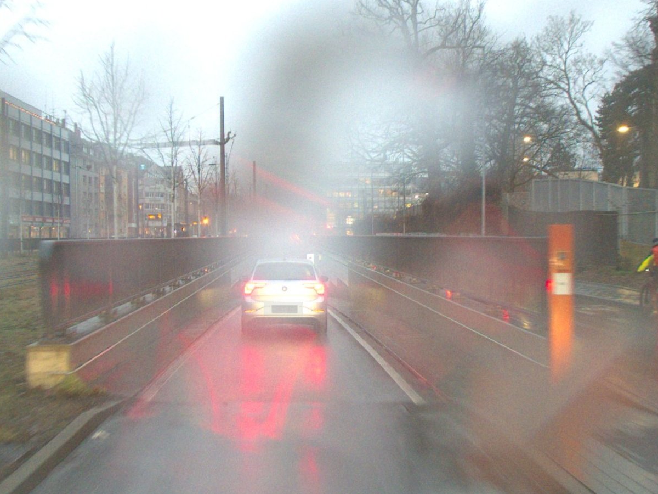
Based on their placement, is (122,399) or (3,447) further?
(122,399)

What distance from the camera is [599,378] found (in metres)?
8.66

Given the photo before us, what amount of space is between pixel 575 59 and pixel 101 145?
148ft

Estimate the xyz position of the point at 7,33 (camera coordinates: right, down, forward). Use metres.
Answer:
(-3.87, -2.46, 10.64)

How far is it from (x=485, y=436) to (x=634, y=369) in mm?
2656

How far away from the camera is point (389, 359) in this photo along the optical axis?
12.5 m

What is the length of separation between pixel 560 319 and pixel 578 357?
1.37ft

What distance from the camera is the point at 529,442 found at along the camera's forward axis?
21.6 ft

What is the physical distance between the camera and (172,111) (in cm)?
3053

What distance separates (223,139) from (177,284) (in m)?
38.0

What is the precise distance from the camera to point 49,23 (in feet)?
35.5

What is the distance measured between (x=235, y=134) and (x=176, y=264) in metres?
38.3

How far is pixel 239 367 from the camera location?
53.2 ft

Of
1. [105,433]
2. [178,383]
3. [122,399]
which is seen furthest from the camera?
[178,383]

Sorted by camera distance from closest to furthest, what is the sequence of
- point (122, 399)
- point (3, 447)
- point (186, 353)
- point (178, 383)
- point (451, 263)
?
point (3, 447) → point (122, 399) → point (178, 383) → point (186, 353) → point (451, 263)

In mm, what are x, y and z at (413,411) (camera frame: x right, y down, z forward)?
(789, 1464, 8293)

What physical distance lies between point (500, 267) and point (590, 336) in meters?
3.14

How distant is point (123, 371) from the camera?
35.7ft

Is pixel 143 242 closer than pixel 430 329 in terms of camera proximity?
Yes

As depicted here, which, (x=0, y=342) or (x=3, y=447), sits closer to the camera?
(x=3, y=447)

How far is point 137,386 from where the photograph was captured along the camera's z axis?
31.3 ft

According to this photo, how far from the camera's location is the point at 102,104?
20.1 metres

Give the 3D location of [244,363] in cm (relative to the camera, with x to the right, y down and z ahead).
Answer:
(-155, 204, 1626)
